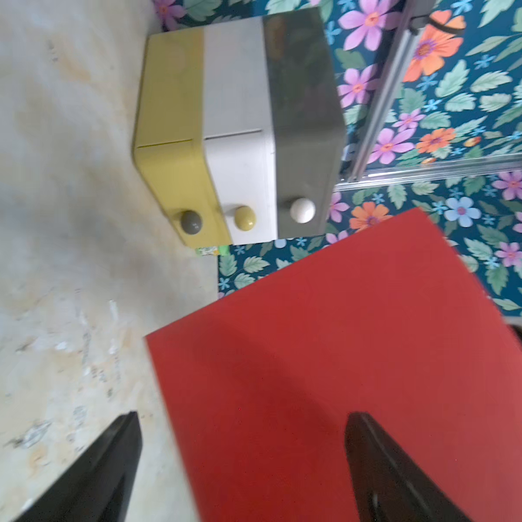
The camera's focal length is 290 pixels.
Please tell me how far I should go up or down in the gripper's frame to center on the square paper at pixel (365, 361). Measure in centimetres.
Up: 0.4 centimetres
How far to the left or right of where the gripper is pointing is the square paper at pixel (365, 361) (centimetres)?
Right: 4.5 centimetres
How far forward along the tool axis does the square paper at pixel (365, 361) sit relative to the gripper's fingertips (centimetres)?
2.2 centimetres
